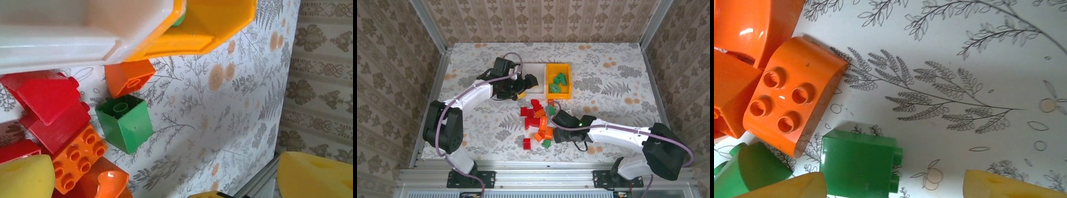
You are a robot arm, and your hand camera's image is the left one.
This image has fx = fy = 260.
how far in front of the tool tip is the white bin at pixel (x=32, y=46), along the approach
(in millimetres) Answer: 58
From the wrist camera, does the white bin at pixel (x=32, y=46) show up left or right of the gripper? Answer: left
